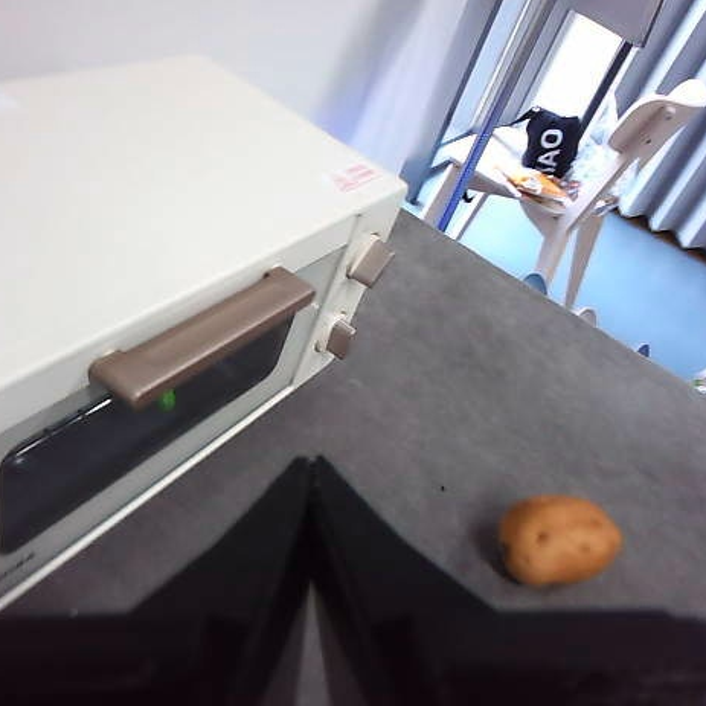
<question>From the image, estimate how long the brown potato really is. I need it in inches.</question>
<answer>3.4</answer>
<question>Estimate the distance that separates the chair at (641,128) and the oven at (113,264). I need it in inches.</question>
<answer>63.3</answer>
